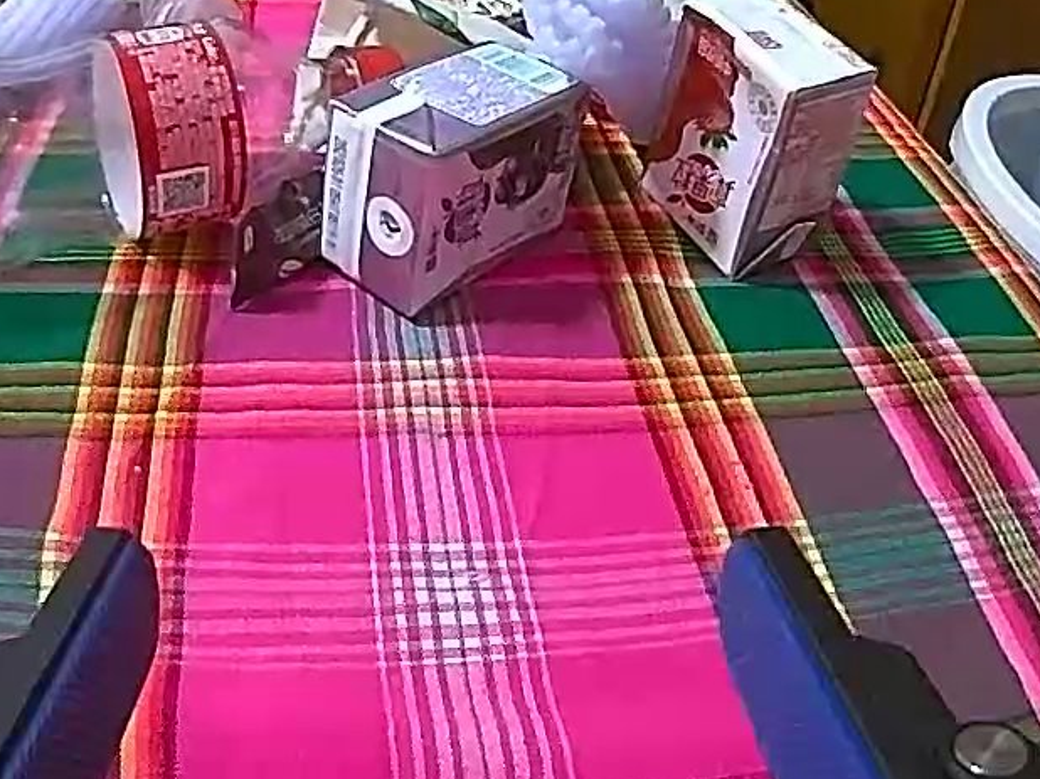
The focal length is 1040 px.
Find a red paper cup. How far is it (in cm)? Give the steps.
Location: (174, 135)
Edge pixels: (154, 25), (190, 225)
Size in the image = √((190 − 154)² + (225 − 25)²) = 203 px
Actual size ≈ 5.6 cm
Distance from the camera = focal length × actual size ÷ size in the image = 1040 × 5.6 ÷ 203 = 28.7 cm
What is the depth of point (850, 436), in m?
0.252
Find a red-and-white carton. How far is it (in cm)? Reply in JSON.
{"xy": [754, 130], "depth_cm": 27.9}
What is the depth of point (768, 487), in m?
0.236
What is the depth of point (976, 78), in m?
0.756
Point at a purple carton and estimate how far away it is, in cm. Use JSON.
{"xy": [451, 180], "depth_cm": 25.8}
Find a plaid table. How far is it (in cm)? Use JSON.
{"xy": [426, 542], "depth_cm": 21.5}
